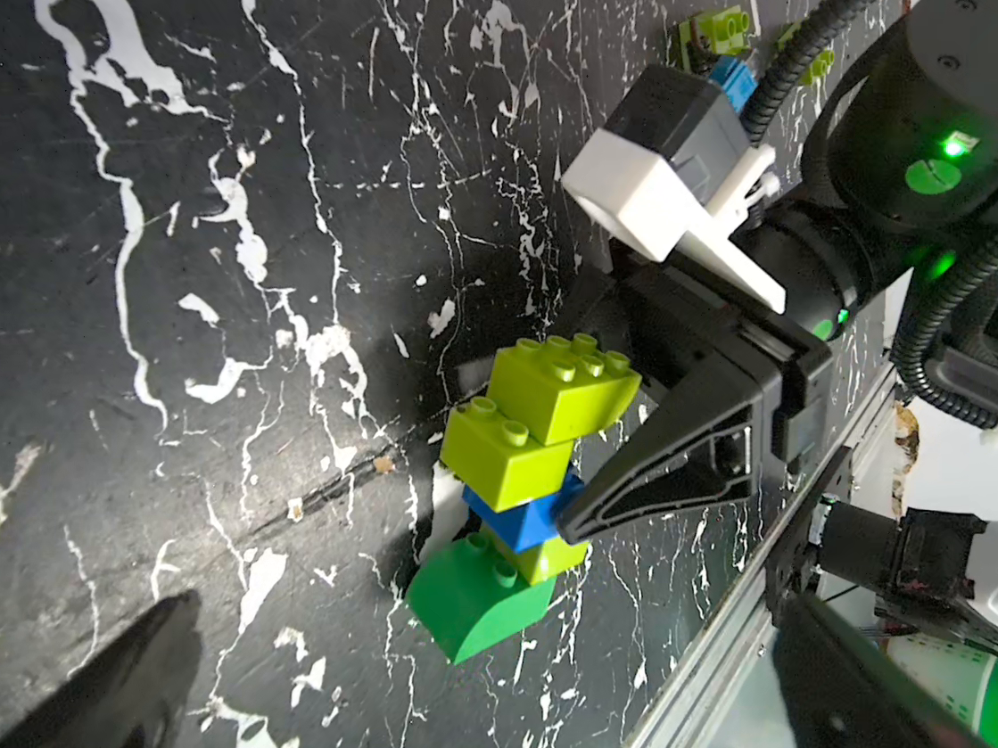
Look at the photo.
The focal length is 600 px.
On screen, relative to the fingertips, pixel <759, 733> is lower.
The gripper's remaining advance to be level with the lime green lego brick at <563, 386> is 9cm.
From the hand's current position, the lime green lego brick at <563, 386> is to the right.
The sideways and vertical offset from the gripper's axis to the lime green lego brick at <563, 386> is 2cm right and 2cm down.
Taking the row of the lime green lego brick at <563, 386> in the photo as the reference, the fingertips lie below it.
